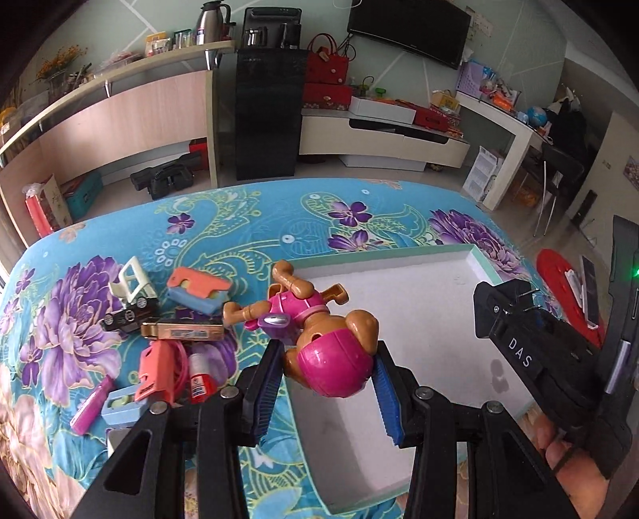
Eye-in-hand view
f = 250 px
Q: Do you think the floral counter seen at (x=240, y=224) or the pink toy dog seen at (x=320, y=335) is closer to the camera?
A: pink toy dog
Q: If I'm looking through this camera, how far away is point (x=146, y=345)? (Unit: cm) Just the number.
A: 19.6
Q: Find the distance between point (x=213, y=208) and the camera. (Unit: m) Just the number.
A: 0.323
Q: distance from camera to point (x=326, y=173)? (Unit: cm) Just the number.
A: 135.6
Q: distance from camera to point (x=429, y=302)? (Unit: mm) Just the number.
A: 274
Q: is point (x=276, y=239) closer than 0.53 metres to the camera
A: Yes.
